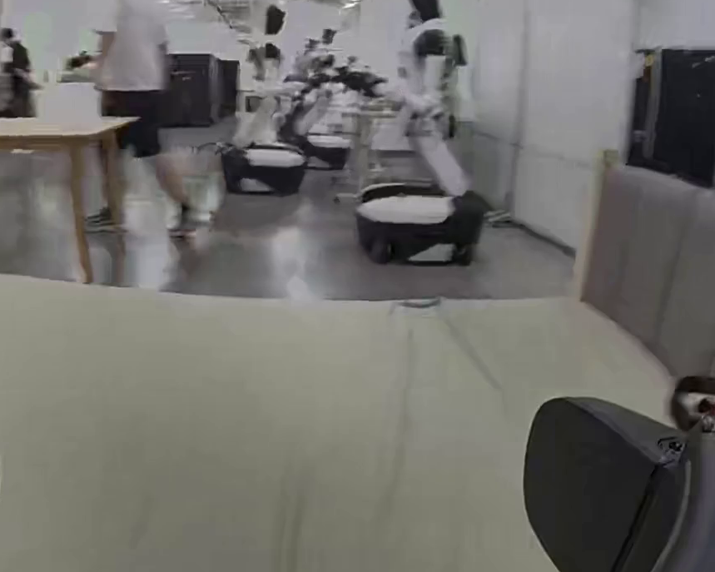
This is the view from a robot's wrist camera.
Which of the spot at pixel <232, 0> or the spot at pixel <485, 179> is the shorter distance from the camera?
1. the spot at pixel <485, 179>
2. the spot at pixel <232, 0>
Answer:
1. the spot at pixel <485, 179>
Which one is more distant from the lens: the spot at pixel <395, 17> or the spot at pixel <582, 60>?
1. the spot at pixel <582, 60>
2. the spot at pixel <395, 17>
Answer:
2. the spot at pixel <395, 17>
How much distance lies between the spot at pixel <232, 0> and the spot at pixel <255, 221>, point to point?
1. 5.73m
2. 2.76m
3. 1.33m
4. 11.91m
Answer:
1. 5.73m
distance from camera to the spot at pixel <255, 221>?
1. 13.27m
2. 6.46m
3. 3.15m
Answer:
3. 3.15m
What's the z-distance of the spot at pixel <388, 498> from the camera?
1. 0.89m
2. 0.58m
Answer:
2. 0.58m
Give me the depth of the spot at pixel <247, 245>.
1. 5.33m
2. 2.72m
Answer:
2. 2.72m
